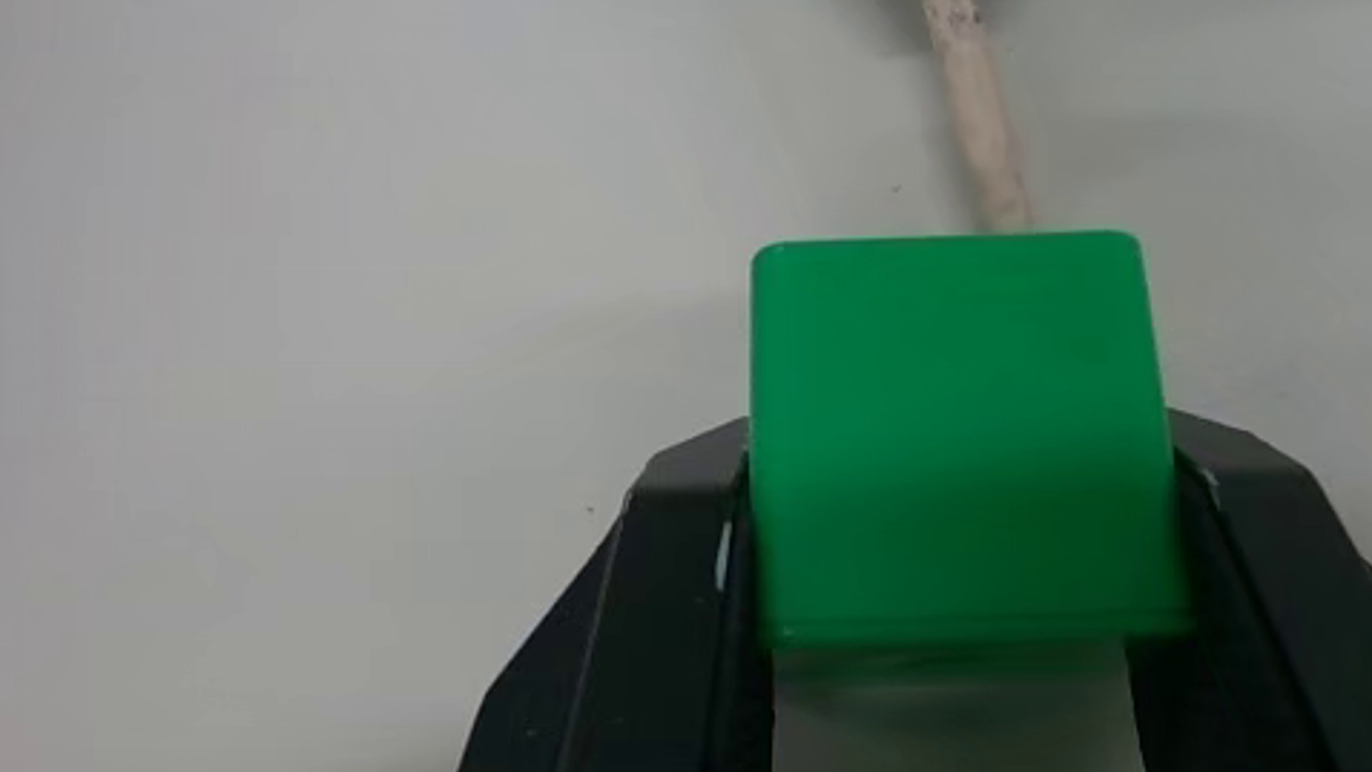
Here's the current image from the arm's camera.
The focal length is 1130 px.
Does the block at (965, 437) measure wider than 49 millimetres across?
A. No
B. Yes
A
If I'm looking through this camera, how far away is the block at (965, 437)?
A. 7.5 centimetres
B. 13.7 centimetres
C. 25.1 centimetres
A
